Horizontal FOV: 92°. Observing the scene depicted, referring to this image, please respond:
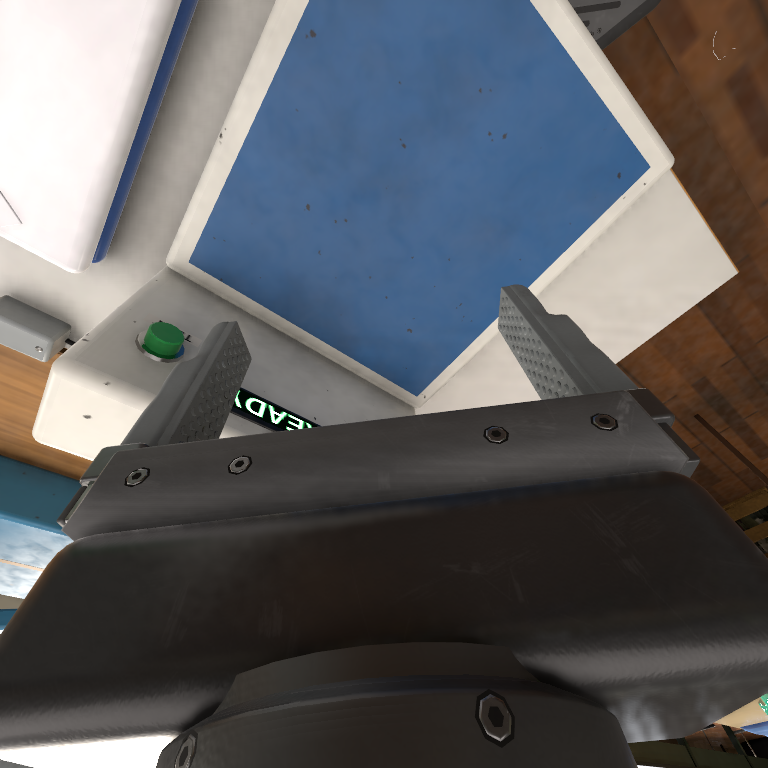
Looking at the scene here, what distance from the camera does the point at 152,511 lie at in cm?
6.7

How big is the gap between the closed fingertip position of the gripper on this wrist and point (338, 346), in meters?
0.28

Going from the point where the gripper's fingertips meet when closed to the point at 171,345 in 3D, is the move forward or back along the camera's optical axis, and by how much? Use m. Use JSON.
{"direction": "forward", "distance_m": 0.127}

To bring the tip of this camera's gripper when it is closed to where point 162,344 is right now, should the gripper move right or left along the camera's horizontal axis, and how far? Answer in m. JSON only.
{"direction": "left", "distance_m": 0.164}

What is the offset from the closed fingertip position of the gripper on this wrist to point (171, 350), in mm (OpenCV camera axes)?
(-162, 0, 131)

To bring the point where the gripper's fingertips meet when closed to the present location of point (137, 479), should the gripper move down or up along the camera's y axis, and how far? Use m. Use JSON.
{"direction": "down", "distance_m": 0.045}

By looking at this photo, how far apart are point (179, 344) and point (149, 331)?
22 mm

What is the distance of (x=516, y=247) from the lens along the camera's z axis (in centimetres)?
37.8

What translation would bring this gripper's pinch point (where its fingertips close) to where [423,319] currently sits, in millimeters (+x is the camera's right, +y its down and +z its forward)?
(50, -47, 259)

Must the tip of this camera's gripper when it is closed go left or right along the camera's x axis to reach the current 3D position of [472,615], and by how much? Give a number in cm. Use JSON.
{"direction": "right", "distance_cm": 1.7}

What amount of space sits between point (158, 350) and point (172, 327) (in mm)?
23

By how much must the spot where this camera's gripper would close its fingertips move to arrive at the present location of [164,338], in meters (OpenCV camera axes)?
(-0.164, -0.009, 0.125)

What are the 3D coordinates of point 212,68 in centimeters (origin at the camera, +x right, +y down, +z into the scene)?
(-14.9, -27.4, 32.3)

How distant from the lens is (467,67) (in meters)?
0.29

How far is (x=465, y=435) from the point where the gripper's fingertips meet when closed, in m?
0.10

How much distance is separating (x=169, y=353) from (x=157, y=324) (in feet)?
0.08

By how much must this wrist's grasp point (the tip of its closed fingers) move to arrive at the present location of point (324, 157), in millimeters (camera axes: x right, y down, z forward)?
(-46, -170, 160)

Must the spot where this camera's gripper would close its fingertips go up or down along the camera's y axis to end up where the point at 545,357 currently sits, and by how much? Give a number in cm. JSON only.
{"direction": "down", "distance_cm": 1.8}

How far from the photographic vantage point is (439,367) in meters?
0.46

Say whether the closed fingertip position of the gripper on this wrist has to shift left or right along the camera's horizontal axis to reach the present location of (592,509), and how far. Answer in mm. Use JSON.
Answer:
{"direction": "right", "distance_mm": 37}
